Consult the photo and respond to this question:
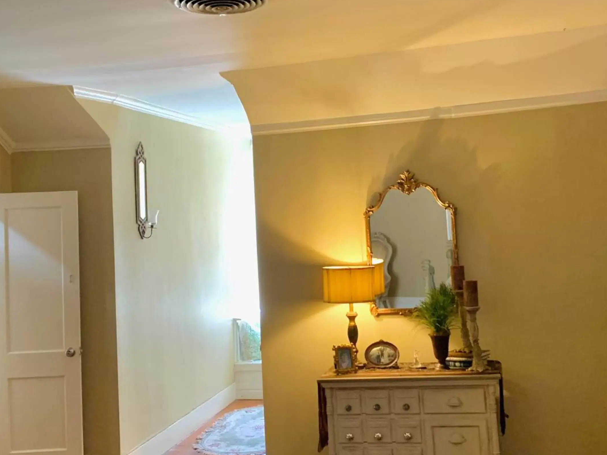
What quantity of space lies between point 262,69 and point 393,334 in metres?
1.78

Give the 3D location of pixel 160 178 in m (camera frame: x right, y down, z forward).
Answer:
(-1.10, -0.38, 5.38)

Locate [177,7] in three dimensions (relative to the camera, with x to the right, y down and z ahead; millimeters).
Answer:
(-513, -900, 2831)

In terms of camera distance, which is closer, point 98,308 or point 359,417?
point 359,417

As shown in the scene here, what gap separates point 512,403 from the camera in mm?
4085

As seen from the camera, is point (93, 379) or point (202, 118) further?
point (202, 118)

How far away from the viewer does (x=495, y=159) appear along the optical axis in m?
4.11

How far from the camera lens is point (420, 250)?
13.8ft

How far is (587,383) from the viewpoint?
13.1ft

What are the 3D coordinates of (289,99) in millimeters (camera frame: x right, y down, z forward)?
(-87, -782, 4226)

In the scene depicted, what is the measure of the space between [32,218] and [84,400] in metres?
1.27

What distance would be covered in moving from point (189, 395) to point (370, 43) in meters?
3.45

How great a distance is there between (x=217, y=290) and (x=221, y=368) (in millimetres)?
731

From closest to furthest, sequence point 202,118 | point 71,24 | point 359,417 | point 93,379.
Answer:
1. point 71,24
2. point 359,417
3. point 93,379
4. point 202,118

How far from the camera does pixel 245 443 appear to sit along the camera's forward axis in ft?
17.4

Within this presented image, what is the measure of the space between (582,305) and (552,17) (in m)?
1.67

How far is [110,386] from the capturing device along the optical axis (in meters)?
4.70

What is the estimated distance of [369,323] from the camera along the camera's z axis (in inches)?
169

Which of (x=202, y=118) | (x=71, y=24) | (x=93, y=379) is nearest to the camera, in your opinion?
(x=71, y=24)

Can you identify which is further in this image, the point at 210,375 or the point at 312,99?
the point at 210,375

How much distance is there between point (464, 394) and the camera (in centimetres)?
373

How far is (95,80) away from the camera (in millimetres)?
4262

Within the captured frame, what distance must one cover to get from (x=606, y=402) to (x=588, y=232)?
3.21ft
